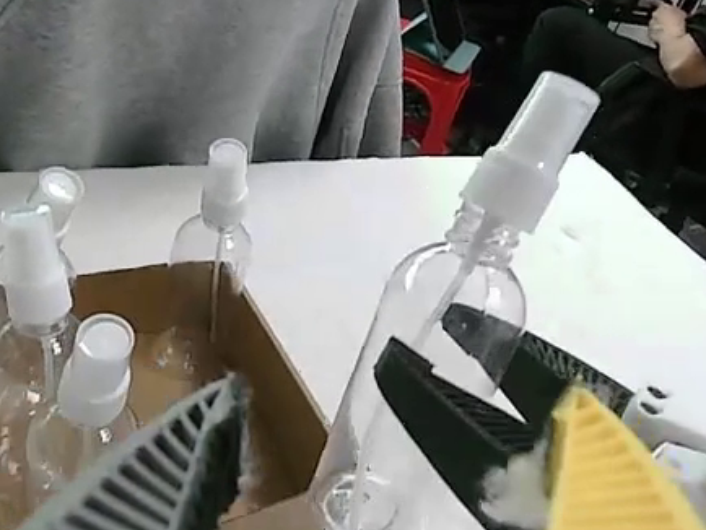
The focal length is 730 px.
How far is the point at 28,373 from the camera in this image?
0.289 metres

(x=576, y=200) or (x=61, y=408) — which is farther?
(x=576, y=200)

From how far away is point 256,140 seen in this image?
0.634 m

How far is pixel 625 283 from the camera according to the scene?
0.661 meters

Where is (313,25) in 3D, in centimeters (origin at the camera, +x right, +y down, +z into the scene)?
(-3.2, -19.2, 58.3)

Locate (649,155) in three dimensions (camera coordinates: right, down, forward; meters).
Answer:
(0.645, -0.240, 1.650)

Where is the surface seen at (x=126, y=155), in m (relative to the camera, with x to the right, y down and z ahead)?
(-0.180, -0.087, 0.569)

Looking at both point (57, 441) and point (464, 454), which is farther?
point (57, 441)

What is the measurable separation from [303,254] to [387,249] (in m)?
0.077

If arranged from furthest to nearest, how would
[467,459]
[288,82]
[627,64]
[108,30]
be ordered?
1. [627,64]
2. [288,82]
3. [108,30]
4. [467,459]

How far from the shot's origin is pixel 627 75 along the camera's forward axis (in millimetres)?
1608

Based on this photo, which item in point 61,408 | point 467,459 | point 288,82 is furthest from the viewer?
point 288,82

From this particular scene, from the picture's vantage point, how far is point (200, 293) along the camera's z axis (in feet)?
1.325

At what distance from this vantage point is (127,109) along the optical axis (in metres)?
0.541

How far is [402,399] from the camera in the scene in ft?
0.634

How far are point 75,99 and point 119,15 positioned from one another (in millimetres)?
67

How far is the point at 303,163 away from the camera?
0.661 meters

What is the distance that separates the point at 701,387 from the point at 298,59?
0.402 m

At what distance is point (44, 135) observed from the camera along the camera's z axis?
50.6 centimetres

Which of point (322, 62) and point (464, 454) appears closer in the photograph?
point (464, 454)

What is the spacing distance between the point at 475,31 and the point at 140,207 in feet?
5.887

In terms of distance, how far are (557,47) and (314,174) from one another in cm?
135.7
